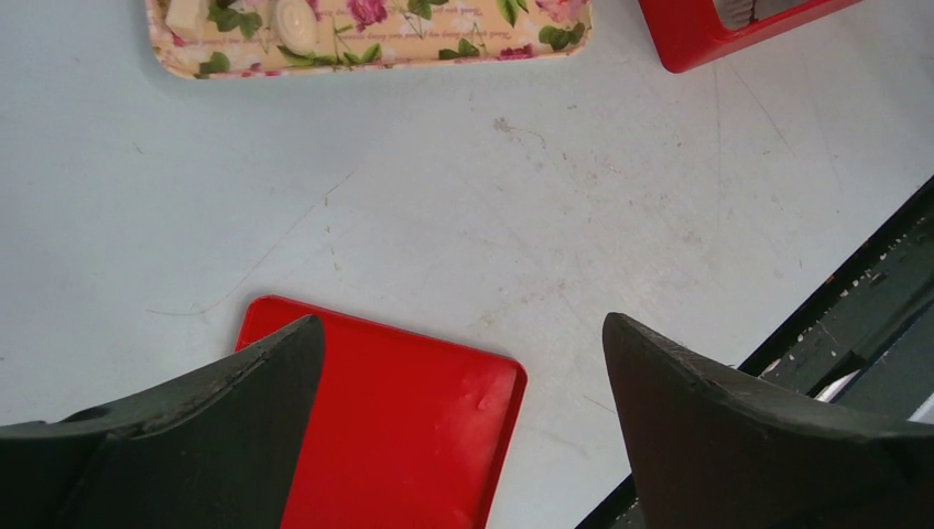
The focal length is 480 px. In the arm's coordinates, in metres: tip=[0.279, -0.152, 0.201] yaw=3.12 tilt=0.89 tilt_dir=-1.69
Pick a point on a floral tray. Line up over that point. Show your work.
Floral tray: pixel (378, 33)
Spot straight below the gripper: (434, 289)
Error right in the picture ≈ -0.039 m
Error up in the picture ≈ 0.179 m
Picture right, in the arm's axes = (cos(yaw), sin(yaw)) = (cos(3.12), sin(3.12)) = (-1.000, 0.022)
Picture up, in the arm's axes = (-sin(yaw), cos(yaw)) = (-0.022, -1.000)
Move = error right · picture right + error up · picture up = -0.039 · (-1.000, 0.022) + 0.179 · (-0.022, -1.000) = (0.035, -0.180) m
Target = tip + move = (0.279, -0.152) + (0.035, -0.180) = (0.314, -0.332) m
Distance to move = √(0.035² + (-0.180)²) = 0.183 m
Already lined up (within 0.02 m)? 0.183 ≥ 0.02, so no
